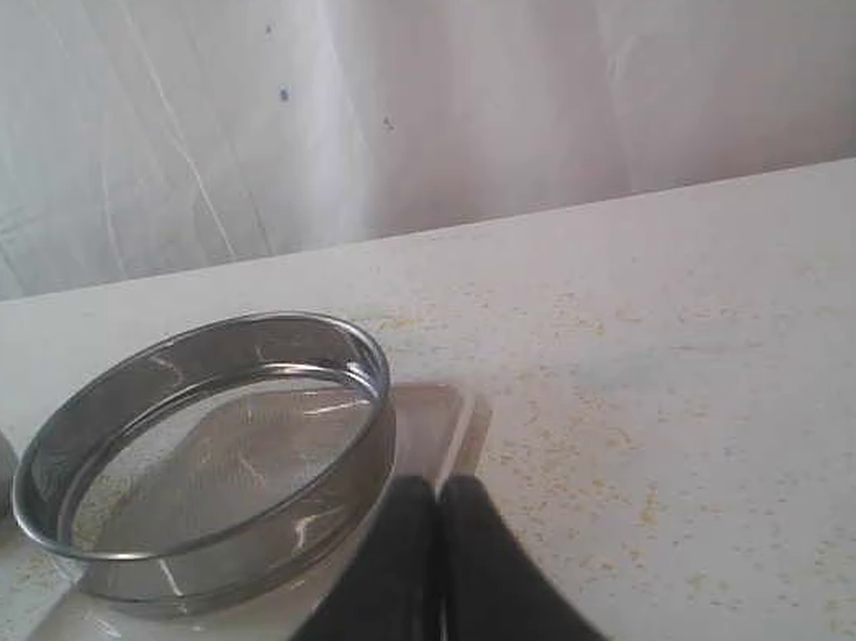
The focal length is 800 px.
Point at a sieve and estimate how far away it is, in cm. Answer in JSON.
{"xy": [216, 460], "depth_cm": 50.1}
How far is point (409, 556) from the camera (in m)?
0.092
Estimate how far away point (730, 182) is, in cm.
68.9
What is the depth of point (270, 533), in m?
0.374
